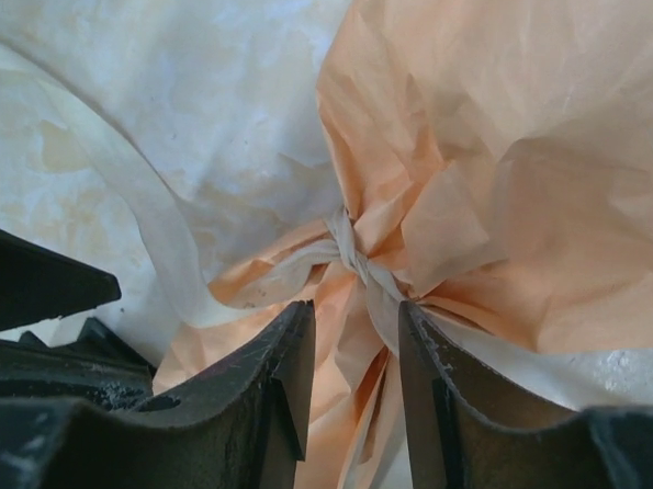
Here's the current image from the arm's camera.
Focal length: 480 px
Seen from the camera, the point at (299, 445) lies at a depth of 11.1 centimeters.
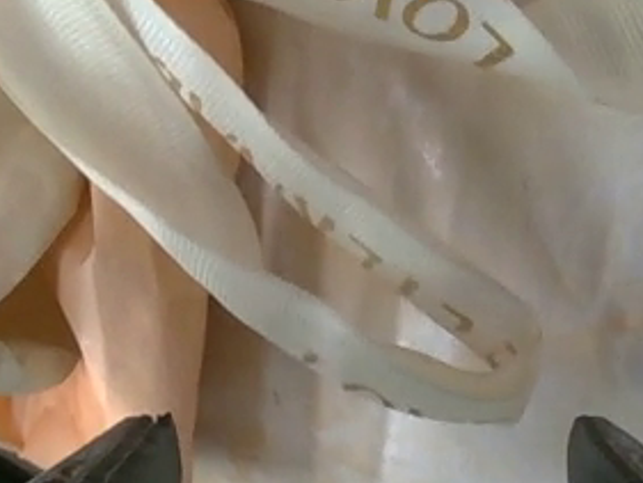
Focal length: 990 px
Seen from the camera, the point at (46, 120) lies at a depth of 13.7 centimeters.
